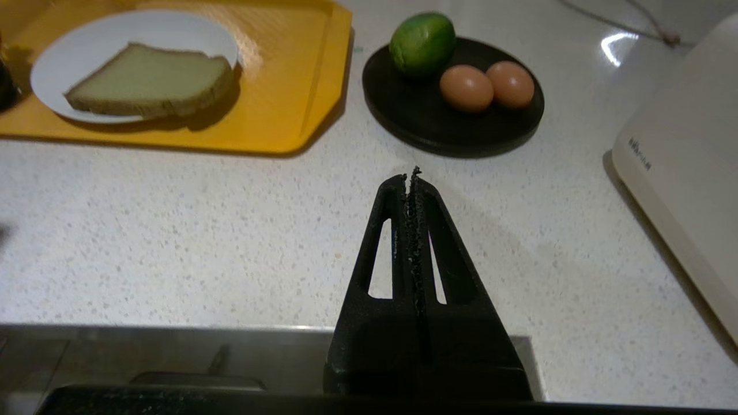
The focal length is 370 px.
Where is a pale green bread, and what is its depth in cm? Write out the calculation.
Pixel: (154, 82)
Endpoints: (88, 76), (229, 87)
Apparent size = sqrt((229 - 88)**2 + (87 - 76)**2) = 141 px
Physical size ~ 14.1 cm
Depth = focal length * physical size / apparent size = 370 * 14.1 / 141 = 37.0 cm
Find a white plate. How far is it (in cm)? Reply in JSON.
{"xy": [168, 29], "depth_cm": 44.5}
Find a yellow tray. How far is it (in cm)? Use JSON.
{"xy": [290, 33], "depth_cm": 47.8}
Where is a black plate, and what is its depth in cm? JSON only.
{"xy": [411, 110], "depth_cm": 38.9}
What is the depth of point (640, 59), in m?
0.505
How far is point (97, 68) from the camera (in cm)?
37.5
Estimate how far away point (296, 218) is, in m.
0.321
